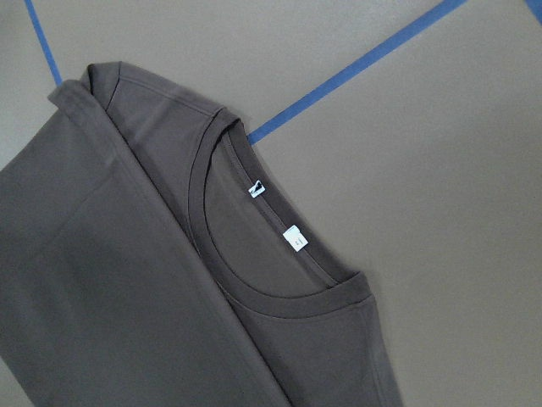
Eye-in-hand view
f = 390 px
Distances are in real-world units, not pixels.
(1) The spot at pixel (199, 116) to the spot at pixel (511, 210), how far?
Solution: About 264 millimeters.
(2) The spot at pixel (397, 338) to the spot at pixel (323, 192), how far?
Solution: About 123 millimeters.
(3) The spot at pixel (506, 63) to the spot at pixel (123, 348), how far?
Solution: About 410 millimeters.
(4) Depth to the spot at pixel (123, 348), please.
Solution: About 390 millimeters.
